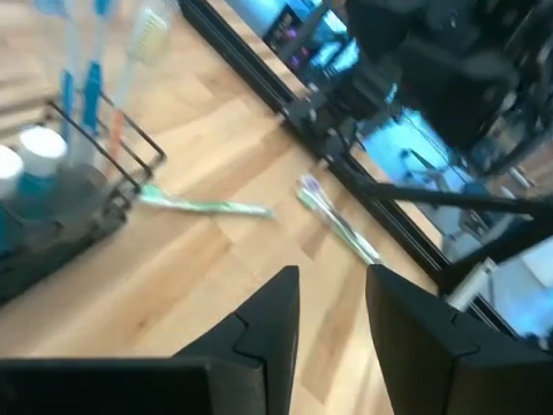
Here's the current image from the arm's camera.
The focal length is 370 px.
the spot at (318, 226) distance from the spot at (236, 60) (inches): 12.9
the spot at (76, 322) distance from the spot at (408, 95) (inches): 11.0
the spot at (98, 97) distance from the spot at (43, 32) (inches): 9.4
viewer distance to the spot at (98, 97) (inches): 10.5
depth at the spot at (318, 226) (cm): 53.7
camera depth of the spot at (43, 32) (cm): 42.6
